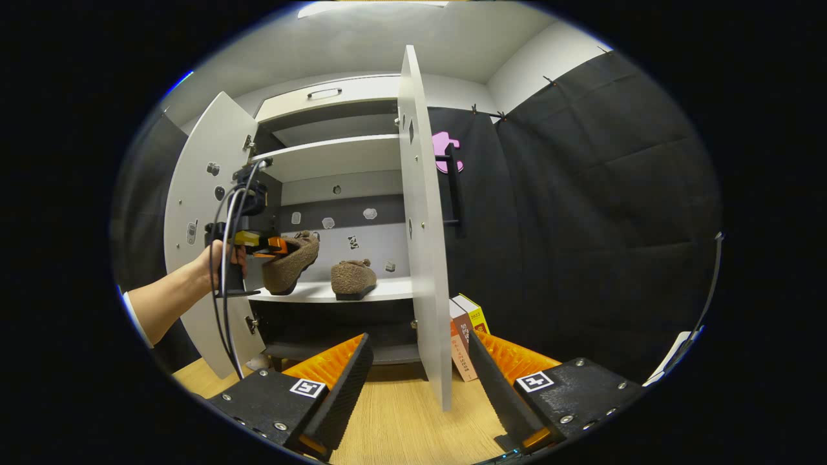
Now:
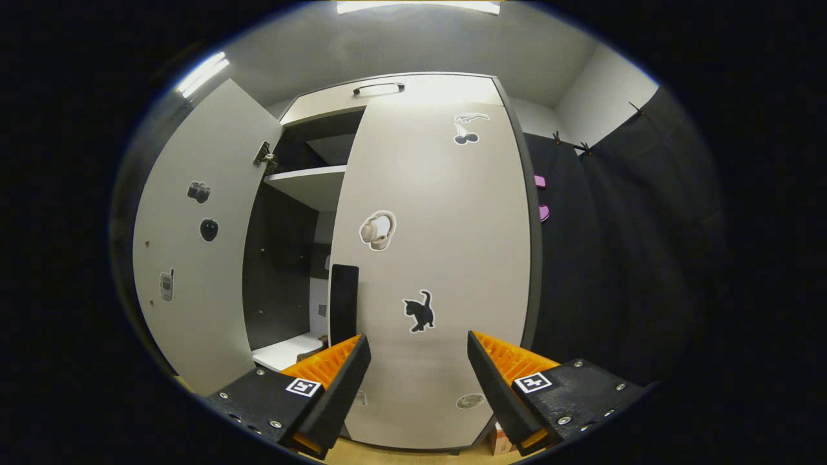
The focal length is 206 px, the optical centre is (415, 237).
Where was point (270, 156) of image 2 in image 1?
[252, 144]
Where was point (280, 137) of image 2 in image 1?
[256, 131]
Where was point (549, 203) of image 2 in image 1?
[463, 159]
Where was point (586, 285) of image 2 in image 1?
[508, 222]
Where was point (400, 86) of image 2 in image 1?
[339, 90]
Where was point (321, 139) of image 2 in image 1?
[282, 130]
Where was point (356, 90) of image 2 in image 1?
[309, 95]
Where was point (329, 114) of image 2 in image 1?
[290, 113]
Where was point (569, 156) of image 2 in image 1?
[484, 123]
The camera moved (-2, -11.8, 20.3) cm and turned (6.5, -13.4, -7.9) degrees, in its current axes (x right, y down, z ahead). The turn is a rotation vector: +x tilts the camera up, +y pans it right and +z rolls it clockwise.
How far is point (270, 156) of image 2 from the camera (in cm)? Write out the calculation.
Match in image 1: (252, 144)
Lens distortion: too large to triangulate
Estimated depth ≈ 31.2 cm
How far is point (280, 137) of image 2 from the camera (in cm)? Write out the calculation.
Match in image 1: (256, 131)
Lens distortion: too large to triangulate
Estimated depth ≈ 33.0 cm
